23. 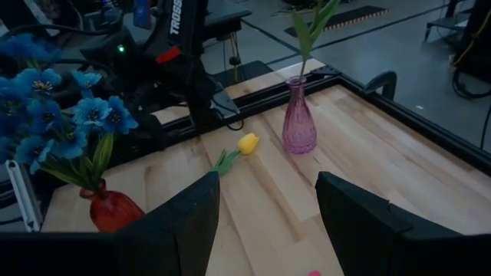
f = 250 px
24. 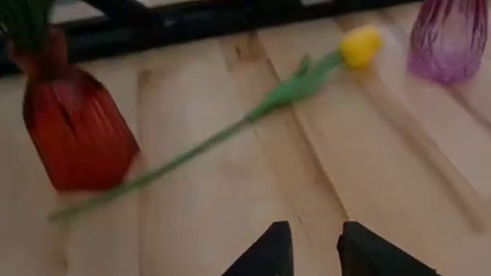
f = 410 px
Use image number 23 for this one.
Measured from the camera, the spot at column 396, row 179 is 40.4 centimeters away.
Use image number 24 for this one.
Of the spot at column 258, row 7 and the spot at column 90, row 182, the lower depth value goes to the spot at column 90, row 182.
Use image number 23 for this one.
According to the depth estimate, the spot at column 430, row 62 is 219.5 centimeters from the camera.
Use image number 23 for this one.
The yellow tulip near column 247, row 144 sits 49.6 centimeters from the camera.
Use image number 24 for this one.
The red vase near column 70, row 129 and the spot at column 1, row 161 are 11.1 centimeters apart.
